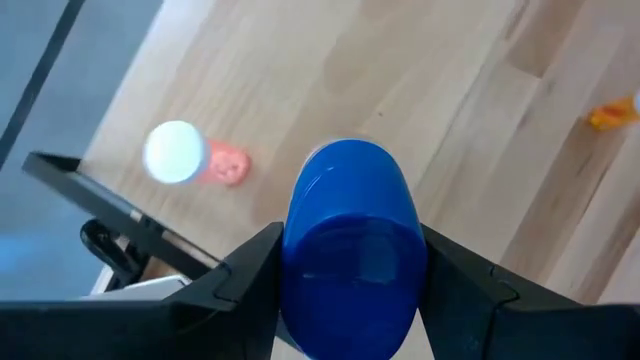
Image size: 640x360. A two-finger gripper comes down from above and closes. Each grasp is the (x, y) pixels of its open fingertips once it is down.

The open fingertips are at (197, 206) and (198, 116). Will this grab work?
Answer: Yes

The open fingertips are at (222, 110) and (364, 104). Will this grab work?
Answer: No

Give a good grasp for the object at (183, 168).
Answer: [[196, 207], [220, 113]]

